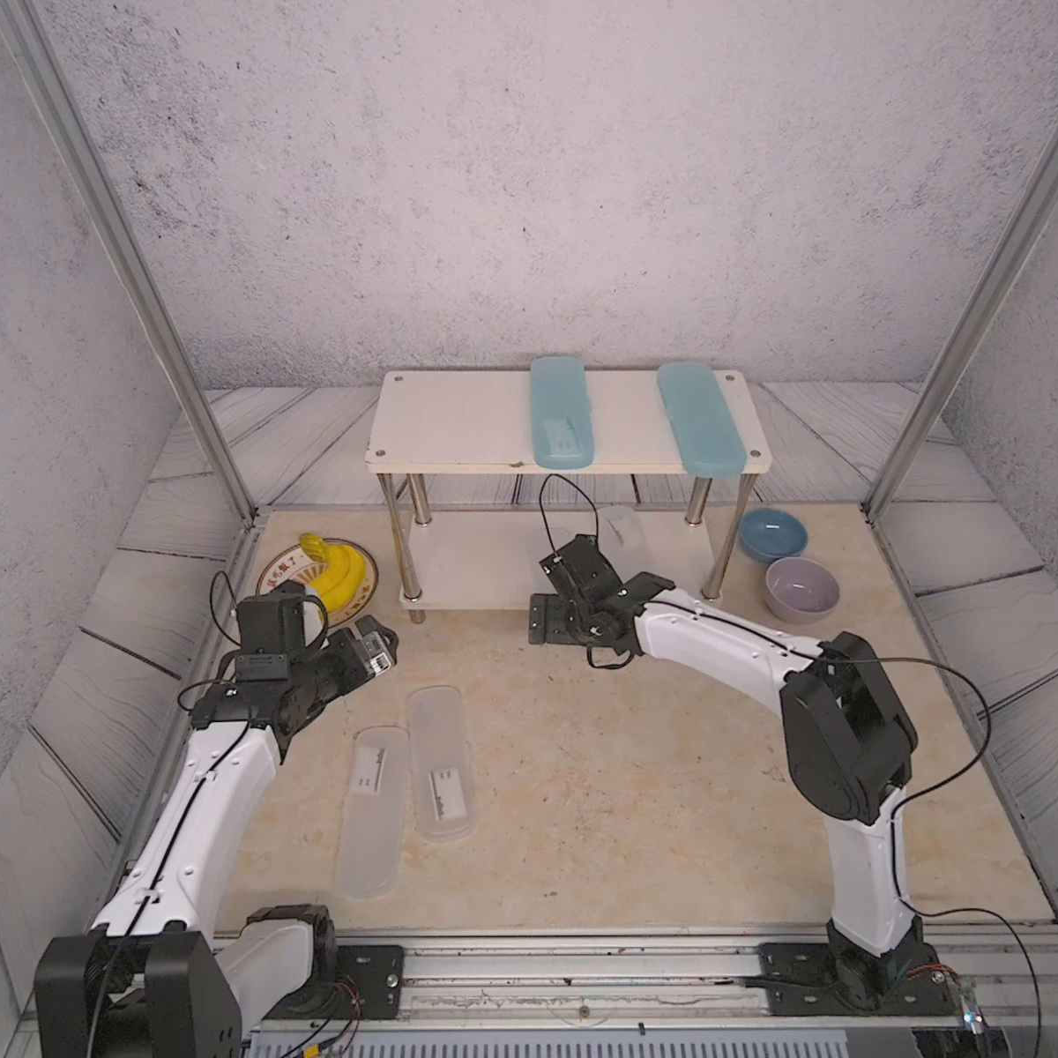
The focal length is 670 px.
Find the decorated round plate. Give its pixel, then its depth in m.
(290, 564), 1.145 m
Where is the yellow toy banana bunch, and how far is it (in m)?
(339, 577), 1.065 m
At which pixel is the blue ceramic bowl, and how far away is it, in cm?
(768, 535), 116.9 cm
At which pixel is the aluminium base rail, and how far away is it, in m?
(1037, 994), 0.720 m
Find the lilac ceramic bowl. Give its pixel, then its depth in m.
(798, 590), 1.077 m
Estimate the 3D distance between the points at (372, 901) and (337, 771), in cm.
18.2
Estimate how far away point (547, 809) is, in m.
0.883
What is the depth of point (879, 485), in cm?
122.2
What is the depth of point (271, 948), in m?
0.582
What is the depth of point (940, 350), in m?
1.030
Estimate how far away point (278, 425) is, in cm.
113.8
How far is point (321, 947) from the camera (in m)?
0.664
